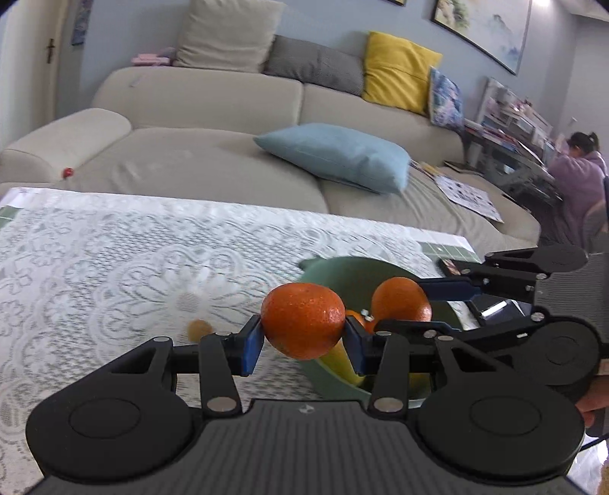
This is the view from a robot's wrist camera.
**Please state which is bigger in real life, the blue pillow near [343, 155] or the large orange near [303, 316].**
the blue pillow

**quick depth q: does the green bowl near [354, 279] need to go farther from the cam or closer to the cam to get to the large orange near [303, 316]?**
closer

**vertically in the picture, does the green bowl near [354, 279] go down or up to reach the blue pillow near [343, 155]?**
up

**To get to the large orange near [303, 316], what vertical direction in the photo does the blue pillow near [343, 155] need to move in?**
down

